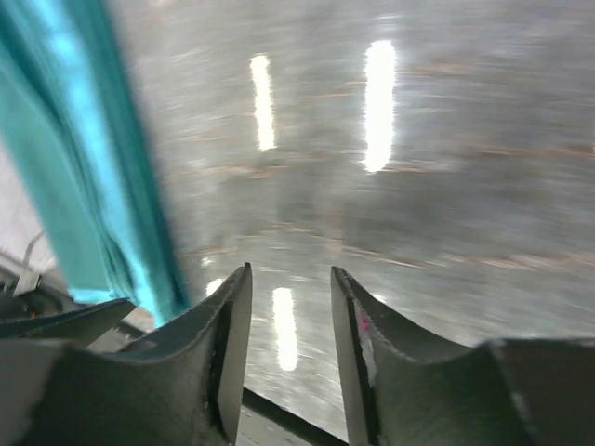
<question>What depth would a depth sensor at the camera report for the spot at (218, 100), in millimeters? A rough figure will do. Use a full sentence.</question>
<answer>The estimated depth of the spot at (218, 100) from the camera is 167 mm.</answer>
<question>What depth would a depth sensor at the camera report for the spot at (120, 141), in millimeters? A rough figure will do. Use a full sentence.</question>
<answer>From the lens, the spot at (120, 141) is about 208 mm away.</answer>
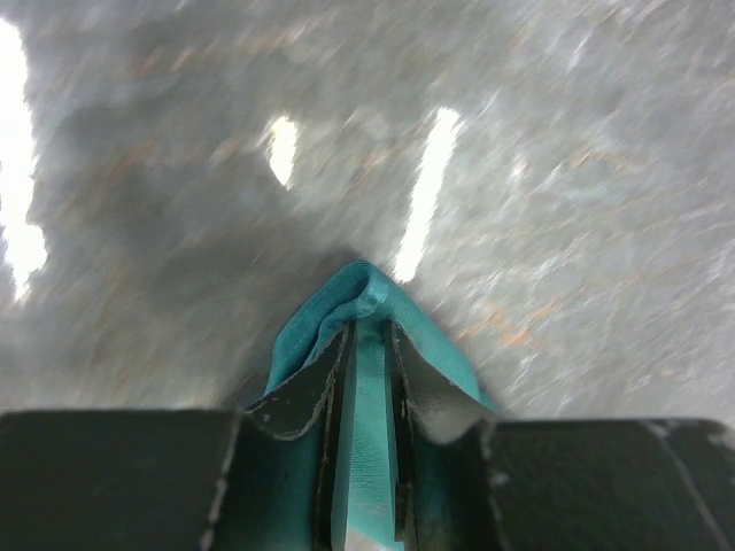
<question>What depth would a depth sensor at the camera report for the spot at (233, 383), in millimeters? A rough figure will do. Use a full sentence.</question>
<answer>The estimated depth of the spot at (233, 383) from the camera is 146 mm.</answer>
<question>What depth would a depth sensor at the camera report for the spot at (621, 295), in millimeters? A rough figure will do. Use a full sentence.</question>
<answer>From the lens, the spot at (621, 295) is about 227 mm away.</answer>
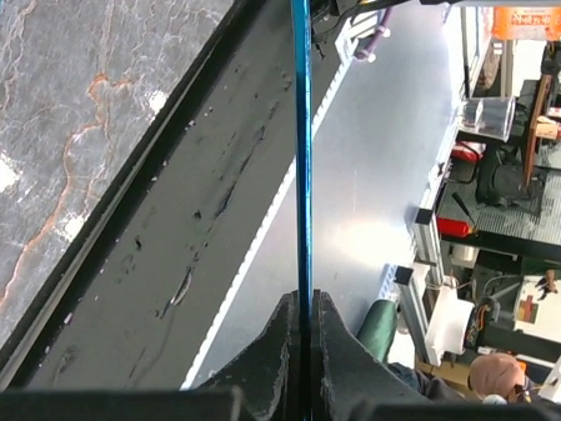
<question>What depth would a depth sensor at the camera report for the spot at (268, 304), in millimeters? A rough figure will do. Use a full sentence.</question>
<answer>The estimated depth of the spot at (268, 304) from the camera is 433 mm.</answer>
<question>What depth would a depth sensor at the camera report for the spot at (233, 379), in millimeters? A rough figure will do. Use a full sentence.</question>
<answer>From the lens, the spot at (233, 379) is about 79 mm away.</answer>
